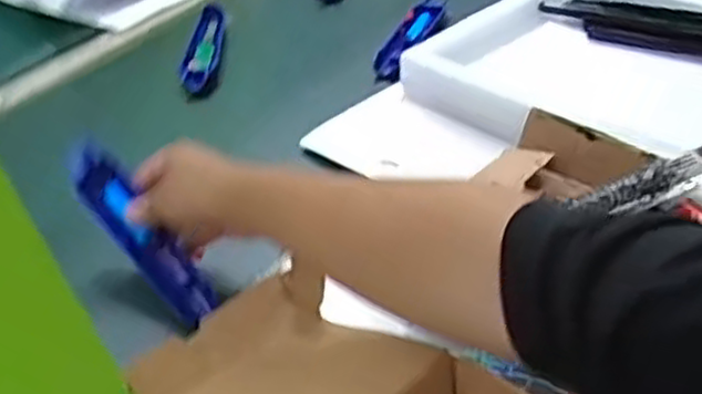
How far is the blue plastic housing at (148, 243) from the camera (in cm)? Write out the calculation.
Edges: (75, 152), (206, 315)
Real size ~ 15.5 cm
Size in the image = sqrt((206 - 75)**2 + (315 - 152)**2) = 209 px
Focal length ~ 800 px
Distance = focal length * real size / size in the image = 800 * 15.5 / 209 = 59.3 cm
